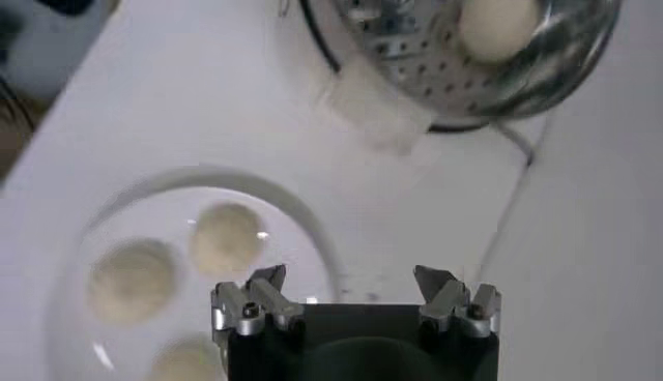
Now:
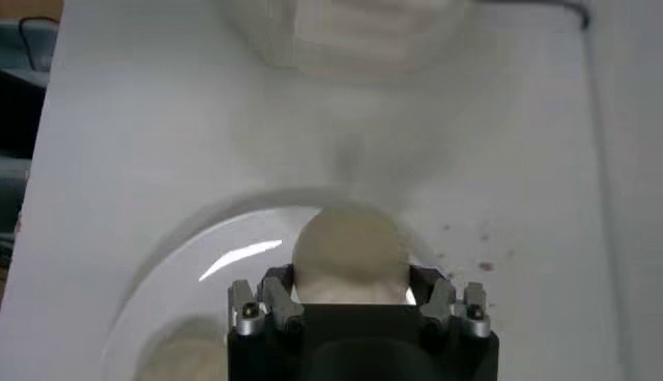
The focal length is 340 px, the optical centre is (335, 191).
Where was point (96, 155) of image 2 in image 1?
[148, 85]
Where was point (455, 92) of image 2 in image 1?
[454, 149]
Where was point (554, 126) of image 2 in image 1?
[515, 207]
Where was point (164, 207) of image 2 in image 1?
[189, 151]
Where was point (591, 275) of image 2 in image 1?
hidden
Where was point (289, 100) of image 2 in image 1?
[322, 103]
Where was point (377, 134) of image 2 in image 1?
[380, 158]
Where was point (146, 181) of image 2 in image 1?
[182, 124]
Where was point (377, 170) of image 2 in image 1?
[367, 187]
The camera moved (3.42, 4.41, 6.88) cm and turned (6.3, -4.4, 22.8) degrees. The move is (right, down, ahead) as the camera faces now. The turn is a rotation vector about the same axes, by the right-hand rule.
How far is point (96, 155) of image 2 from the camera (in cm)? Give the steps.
Same point in image 1: (148, 85)
Lens distortion: small
With the camera's turn undone = (148, 85) rotated by (-6.3, 4.4, -22.8) degrees = (165, 198)
Parallax in x = 165 − 96 = 69 px
Pixels from centre = 165 − 335 = -170 px
Depth = (focal length × move right − pixels from centre × move ahead) / parallax = (340 × 3.42 − (-170) × 6.88) / 69 = (1162.8 − (-1169.6)) / 69 = 2332.4 / 69 = 33.8 cm
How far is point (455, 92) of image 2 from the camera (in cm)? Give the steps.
Same point in image 1: (454, 149)
Lens distortion: small
With the camera's turn undone = (454, 149) rotated by (-6.3, 4.4, -22.8) degrees = (463, 137)
Parallax in y = 137 − 92 = 45 px
Pixels from centre = 137 − 191 = -54 px
Depth = (focal length × move down − pixels from centre × move ahead) / parallax = (340 × 4.41 − (-54) × 6.88) / 45 = (1499.4 − (-371.52)) / 45 = 1870.92 / 45 = 41.6 cm
